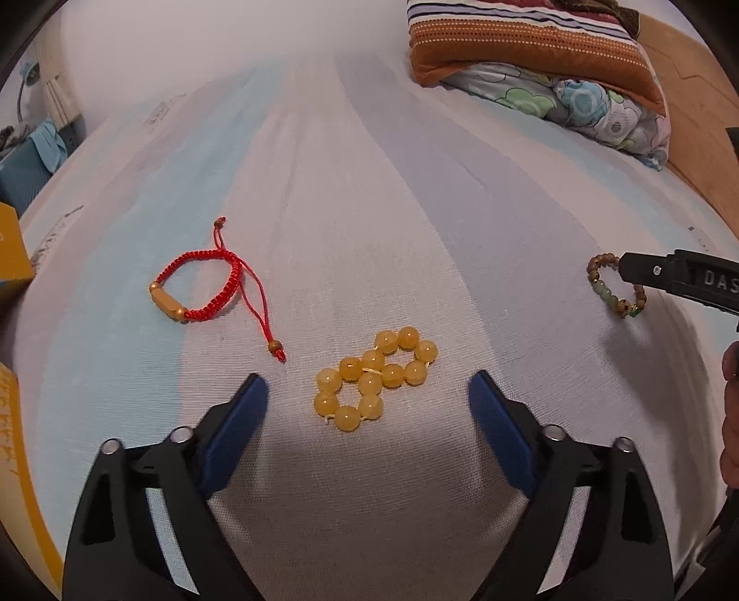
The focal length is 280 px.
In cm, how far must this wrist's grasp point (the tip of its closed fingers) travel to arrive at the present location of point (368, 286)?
4.6

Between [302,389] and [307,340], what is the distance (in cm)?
2.4

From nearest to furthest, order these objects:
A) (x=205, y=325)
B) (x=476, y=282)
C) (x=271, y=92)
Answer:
(x=205, y=325), (x=476, y=282), (x=271, y=92)

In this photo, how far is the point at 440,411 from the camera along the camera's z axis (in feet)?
0.35

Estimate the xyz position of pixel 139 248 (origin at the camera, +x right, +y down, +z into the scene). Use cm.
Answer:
(-18.5, -4.4, 17.3)

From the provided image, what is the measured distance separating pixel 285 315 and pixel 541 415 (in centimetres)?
13.0

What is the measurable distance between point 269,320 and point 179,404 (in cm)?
6.1

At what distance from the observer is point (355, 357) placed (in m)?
0.12

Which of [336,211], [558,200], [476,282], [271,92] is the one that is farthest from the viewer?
[271,92]

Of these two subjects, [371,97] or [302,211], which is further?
[371,97]

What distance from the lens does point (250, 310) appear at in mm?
134

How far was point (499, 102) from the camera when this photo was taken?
0.50 m

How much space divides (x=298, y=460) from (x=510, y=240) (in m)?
0.18

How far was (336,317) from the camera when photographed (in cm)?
13.3

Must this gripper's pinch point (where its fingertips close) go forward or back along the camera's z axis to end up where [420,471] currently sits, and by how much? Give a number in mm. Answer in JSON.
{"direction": "back", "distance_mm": 38}

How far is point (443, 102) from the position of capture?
1.426 ft

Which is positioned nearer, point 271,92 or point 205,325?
point 205,325

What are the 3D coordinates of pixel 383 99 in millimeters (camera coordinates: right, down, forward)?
(30, -377, 426)

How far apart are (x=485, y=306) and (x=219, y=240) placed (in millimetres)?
171

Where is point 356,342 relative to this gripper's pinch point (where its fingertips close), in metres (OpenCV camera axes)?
(-0.005, -0.018, -0.005)

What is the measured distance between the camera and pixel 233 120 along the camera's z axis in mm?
379

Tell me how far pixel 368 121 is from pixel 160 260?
313 mm

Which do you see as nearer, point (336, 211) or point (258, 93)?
point (336, 211)

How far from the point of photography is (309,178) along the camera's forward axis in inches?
8.68

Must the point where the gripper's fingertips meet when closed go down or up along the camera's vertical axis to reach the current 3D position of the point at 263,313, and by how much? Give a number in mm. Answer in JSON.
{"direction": "up", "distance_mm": 30}

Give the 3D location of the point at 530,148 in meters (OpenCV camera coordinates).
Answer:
(0.226, -0.215, 0.304)

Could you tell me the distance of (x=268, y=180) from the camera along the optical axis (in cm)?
22.2
